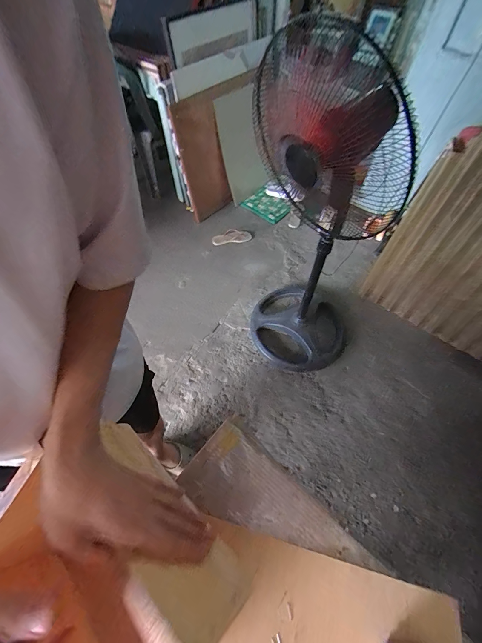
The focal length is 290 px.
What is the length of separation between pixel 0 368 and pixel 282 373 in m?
1.20

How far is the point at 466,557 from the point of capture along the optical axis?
99.9 centimetres

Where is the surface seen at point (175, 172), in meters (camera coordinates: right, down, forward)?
(-0.412, -0.942, 1.812)

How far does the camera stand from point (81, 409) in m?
0.27

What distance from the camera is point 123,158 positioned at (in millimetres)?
217

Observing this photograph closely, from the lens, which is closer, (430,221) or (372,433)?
(372,433)

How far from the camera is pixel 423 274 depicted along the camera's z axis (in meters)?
1.50

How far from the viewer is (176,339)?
1450 mm

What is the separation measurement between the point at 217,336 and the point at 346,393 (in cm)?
67.5

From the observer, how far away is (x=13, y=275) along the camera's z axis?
0.19 metres

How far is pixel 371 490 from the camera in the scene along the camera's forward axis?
3.682ft

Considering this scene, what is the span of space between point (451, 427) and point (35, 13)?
1598 mm

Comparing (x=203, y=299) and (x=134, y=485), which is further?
(x=203, y=299)

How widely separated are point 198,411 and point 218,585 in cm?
101.6

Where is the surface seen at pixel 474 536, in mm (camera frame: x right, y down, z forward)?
(842, 773, 1034)

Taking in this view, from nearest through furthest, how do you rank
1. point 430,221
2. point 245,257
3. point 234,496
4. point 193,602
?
point 193,602
point 234,496
point 430,221
point 245,257

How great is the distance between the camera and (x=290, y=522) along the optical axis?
43.4 centimetres

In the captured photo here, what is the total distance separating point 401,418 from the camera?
4.161 feet

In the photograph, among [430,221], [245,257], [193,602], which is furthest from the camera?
[245,257]

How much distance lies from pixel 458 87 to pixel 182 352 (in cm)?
233.6

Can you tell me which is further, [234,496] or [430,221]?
[430,221]

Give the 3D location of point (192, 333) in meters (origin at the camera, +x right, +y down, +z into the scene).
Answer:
(-0.248, 0.062, 1.476)

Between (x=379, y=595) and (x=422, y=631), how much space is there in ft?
0.18
